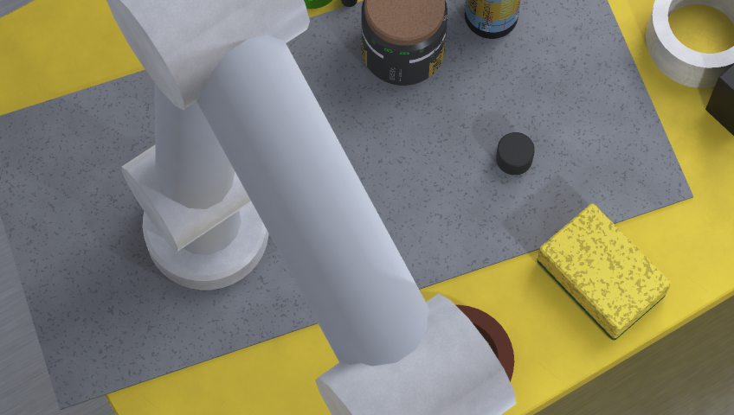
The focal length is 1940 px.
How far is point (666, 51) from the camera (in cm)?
185.8
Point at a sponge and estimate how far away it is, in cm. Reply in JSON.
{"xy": [602, 271], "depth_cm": 178.3}
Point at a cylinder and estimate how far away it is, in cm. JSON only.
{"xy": [515, 153], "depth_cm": 183.8}
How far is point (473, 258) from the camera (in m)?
1.827
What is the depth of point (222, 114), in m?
1.211
